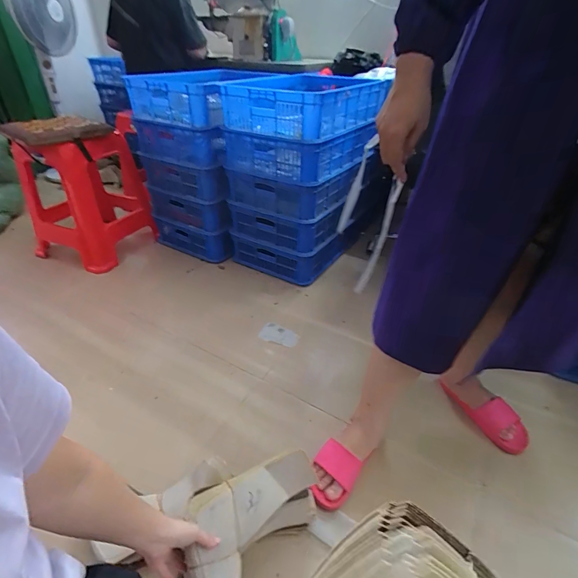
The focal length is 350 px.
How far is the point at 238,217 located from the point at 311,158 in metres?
0.398

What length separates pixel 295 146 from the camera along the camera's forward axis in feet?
3.810

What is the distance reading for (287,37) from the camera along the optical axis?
181.0 cm

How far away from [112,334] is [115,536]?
85.7 centimetres

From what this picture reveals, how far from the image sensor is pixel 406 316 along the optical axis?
2.382 feet

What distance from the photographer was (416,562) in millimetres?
175

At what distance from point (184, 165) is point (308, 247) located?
594mm

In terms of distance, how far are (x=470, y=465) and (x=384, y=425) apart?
25.5 centimetres

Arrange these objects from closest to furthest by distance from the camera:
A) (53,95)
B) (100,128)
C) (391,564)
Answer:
(391,564) → (100,128) → (53,95)

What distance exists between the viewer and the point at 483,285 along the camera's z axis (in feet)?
2.013

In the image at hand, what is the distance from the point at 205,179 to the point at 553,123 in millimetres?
1133

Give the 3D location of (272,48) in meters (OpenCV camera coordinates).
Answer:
(-0.088, -1.255, 1.837)

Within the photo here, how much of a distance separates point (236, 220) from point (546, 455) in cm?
121.7

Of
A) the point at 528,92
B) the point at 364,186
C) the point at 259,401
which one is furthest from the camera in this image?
the point at 364,186

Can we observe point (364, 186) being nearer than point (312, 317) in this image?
No

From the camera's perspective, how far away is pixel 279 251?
136.8cm

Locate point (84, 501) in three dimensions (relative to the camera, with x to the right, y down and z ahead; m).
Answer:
(-0.223, 0.232, 0.383)

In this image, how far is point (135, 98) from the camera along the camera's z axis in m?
1.318

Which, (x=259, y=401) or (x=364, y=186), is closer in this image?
(x=259, y=401)

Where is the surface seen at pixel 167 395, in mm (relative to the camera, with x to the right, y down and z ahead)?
(-338, 297, 975)

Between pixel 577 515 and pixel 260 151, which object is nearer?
pixel 577 515

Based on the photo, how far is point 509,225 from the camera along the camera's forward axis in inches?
20.08

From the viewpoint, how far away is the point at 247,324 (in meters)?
1.248
